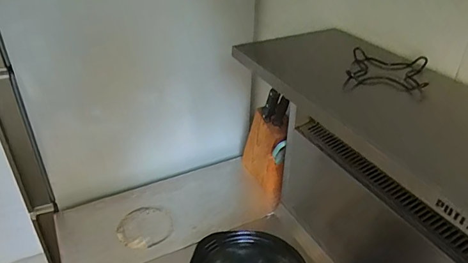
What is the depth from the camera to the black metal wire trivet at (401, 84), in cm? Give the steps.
Edges: (345, 71), (429, 83)
Physical size across the view ≈ 12.7 cm
Apparent size = √((429 − 345)² + (83 − 71)²) = 85 px
Focal length ≈ 380 px
Depth = focal length × physical size / apparent size = 380 × 12.7 / 85 = 56.8 cm
